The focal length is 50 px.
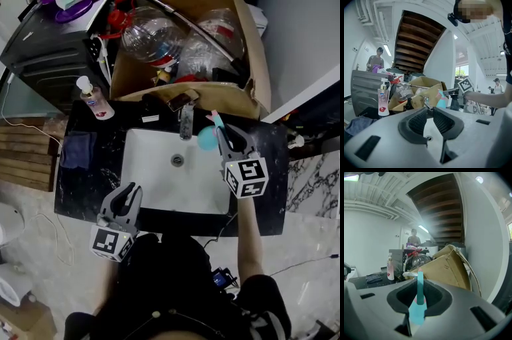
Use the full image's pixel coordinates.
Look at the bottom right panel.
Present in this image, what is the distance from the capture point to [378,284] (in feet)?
0.824

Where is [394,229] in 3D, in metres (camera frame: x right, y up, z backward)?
(-1.488, 1.212, -1.766)

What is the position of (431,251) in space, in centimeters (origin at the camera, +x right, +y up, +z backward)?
(8.5, 10.8, -121.2)

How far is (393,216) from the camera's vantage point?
1.409 m

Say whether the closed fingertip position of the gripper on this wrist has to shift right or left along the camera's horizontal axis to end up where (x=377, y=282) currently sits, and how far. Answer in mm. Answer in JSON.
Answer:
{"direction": "left", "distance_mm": 398}

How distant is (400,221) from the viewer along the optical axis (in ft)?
6.399

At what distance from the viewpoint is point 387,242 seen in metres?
1.609

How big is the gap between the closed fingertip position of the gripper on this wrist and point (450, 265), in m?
0.118

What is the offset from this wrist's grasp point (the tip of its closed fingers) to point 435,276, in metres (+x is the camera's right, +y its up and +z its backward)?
(0.057, -0.037, -0.103)

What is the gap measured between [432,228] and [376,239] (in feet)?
7.285

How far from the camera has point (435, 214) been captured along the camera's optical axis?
4.165ft

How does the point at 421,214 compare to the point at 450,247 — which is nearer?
the point at 450,247

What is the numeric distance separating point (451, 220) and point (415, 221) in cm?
165.3

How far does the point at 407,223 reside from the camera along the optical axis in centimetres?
228.5

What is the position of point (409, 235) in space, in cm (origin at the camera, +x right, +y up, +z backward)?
(-104.5, 115.0, -254.4)

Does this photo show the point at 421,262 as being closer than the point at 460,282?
No

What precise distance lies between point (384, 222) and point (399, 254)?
2.049m

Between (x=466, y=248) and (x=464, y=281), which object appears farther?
(x=466, y=248)

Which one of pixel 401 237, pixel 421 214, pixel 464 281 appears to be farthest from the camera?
pixel 401 237

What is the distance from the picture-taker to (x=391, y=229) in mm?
1661

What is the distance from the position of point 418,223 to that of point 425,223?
95.3 cm

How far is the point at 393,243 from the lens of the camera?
73.48 inches

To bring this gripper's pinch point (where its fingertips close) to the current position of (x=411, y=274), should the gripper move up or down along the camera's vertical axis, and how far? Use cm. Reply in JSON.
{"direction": "down", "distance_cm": 3.9}

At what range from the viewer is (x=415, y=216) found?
5.827ft

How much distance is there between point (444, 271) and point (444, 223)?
1711 millimetres

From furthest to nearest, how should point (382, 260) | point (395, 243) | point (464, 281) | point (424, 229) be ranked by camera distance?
point (424, 229), point (395, 243), point (382, 260), point (464, 281)

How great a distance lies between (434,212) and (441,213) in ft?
0.771
